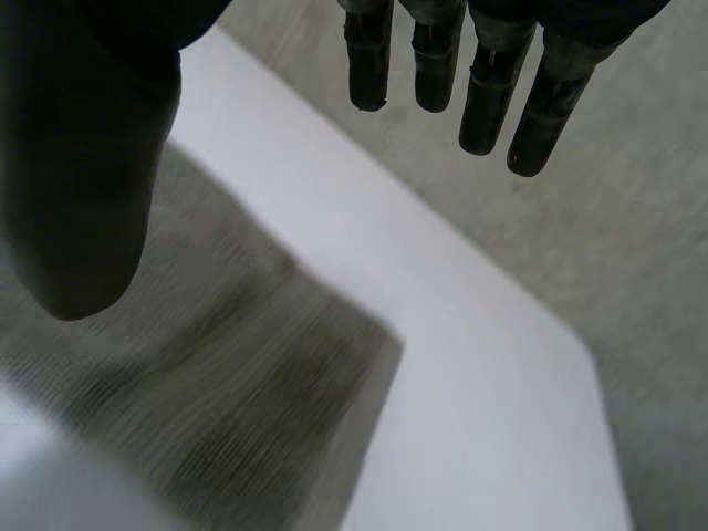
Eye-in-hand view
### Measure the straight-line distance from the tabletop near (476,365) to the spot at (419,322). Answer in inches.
3.1 inches.

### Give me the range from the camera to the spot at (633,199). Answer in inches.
22.2 inches.

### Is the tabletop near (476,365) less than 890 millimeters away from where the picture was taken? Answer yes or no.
Yes.

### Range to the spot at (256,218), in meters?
0.428 meters.

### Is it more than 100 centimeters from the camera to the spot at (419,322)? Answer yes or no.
No.

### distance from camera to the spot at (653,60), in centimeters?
50.5 centimeters.

